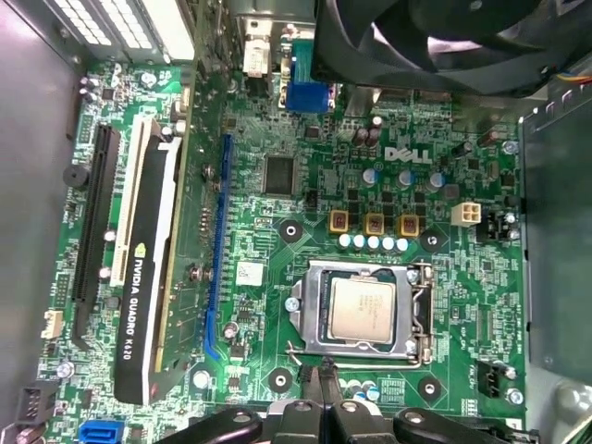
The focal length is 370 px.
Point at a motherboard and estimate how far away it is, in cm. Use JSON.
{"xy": [250, 240], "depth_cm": 19.2}
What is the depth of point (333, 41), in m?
0.131
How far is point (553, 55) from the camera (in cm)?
13.1
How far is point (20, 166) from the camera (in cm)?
17.2
